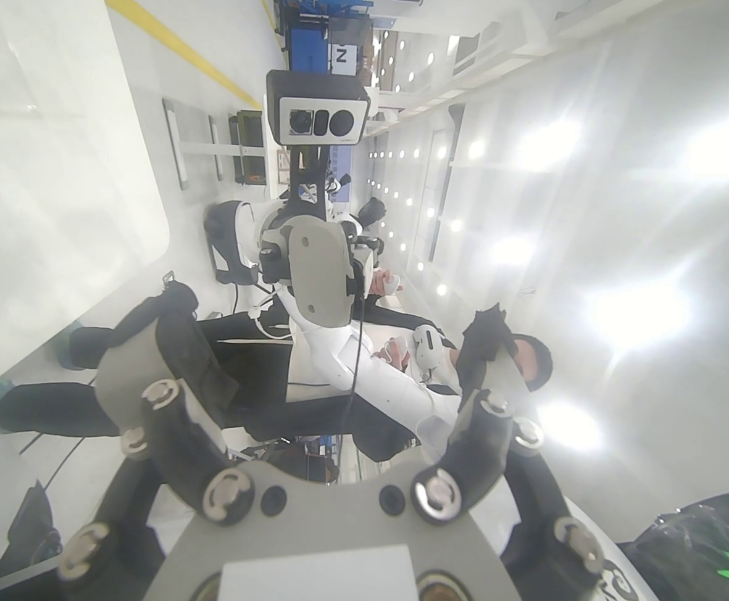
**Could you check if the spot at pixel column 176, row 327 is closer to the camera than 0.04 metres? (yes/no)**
no

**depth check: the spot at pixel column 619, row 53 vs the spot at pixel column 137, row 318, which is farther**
the spot at pixel column 619, row 53

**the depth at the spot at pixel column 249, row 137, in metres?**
approx. 2.49 metres

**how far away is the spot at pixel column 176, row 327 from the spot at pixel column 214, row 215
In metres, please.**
approx. 2.34 metres

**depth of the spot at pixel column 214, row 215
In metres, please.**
approx. 2.04 metres

